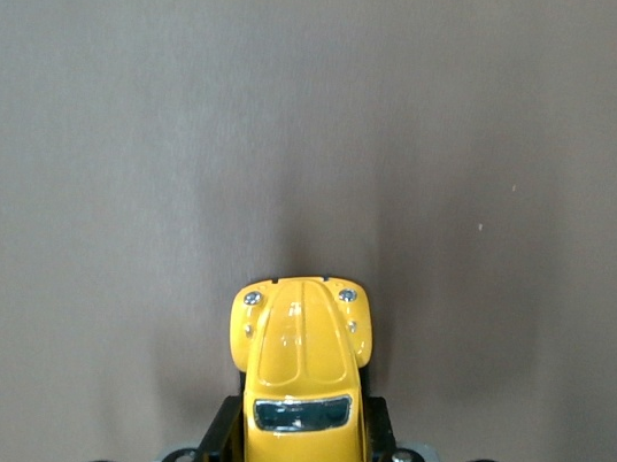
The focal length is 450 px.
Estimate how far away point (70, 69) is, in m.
0.148
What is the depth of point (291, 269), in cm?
16.0
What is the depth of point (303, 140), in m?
0.156
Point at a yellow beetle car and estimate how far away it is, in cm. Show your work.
Position in the image: (301, 330)
Edge pixels: (244, 399), (361, 399)
Span in the image = 361 - 244 = 117 px
Real span: about 3.6 cm
Distance = focal length * real span / span in the image = 450 * 3.6 / 117 = 13.8 cm
